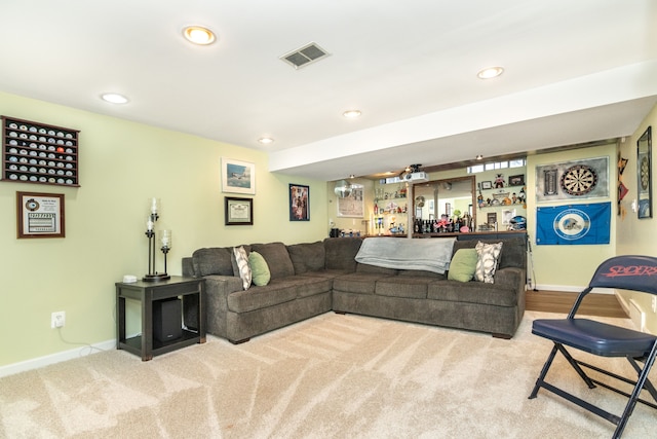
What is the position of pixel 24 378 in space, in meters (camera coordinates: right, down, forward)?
(-2.19, 1.15, 2.47)

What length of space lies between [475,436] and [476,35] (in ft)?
7.00

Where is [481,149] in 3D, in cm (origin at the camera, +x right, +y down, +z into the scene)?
(168, -76, 375)

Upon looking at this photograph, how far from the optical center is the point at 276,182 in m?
4.88

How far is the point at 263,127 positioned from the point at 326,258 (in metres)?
2.16

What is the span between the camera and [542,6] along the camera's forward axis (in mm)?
1725

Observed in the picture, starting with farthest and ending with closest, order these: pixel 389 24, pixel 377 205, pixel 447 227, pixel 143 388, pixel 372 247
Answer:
pixel 377 205 → pixel 447 227 → pixel 372 247 → pixel 143 388 → pixel 389 24

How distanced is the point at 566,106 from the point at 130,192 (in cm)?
382

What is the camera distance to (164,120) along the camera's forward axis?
131 inches

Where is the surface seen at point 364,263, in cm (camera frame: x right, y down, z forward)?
(49, 59, 461)

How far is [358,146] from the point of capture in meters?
3.80

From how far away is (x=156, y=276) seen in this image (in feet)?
10.4

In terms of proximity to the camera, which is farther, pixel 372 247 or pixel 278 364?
pixel 372 247

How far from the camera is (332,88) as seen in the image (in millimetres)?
2658

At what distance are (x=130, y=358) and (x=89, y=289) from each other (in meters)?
0.73

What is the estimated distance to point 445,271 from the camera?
393 centimetres

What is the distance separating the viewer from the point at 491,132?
3.08 m

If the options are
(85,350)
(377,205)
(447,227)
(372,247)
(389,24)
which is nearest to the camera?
(389,24)

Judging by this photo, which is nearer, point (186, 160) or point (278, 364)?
point (278, 364)

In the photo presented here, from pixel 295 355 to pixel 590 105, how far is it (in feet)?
9.63

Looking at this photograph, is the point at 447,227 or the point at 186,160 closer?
the point at 186,160

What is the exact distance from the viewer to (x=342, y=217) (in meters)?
6.15

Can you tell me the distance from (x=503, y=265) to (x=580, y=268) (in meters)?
2.42
